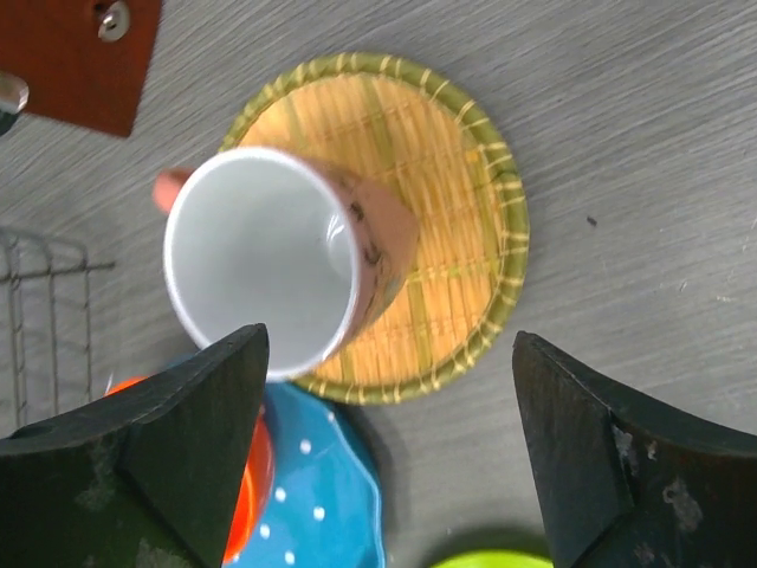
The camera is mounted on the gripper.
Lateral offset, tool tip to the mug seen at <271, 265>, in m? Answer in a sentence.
The arm's lateral step to align the jaws with the mug seen at <271, 265> is 0.052 metres to the left.
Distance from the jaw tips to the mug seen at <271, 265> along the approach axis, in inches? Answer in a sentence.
For the fingertips to be even with the mug seen at <271, 265>, the arm must advance 2.6 inches.
